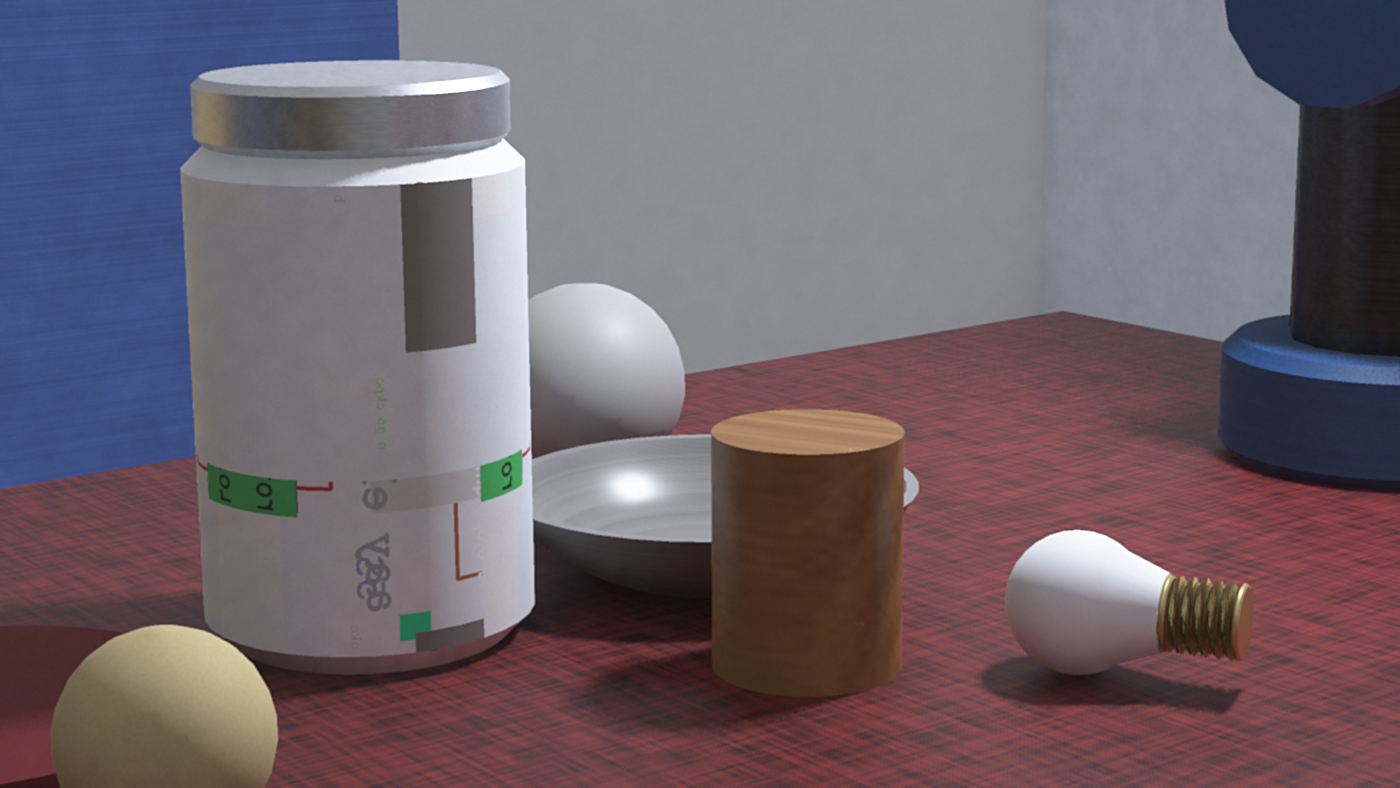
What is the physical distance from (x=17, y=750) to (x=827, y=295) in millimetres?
4076

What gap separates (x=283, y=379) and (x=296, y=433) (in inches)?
0.46

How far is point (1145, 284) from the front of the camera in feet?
14.965

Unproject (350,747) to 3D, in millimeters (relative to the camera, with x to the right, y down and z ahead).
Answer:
(-70, 71, 484)

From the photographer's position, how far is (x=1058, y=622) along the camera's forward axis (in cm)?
50.9

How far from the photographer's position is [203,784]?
418 mm

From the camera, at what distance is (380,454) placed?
0.511 metres

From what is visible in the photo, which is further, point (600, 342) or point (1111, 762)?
point (600, 342)

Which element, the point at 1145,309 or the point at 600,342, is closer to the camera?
the point at 600,342

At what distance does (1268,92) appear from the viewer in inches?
167.00

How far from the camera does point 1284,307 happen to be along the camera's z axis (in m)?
4.274

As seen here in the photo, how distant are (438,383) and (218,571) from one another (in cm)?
6.7

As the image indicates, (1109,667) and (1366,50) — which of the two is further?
(1366,50)

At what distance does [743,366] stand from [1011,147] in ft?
12.922

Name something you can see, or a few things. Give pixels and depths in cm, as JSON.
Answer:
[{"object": "jar", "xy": [359, 362], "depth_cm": 50.6}, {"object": "cylinder", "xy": [807, 551], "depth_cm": 50.4}]

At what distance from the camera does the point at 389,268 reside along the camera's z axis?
503 mm

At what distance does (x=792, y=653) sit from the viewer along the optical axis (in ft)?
1.671

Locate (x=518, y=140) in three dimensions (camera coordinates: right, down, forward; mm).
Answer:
(-308, -430, 4100)
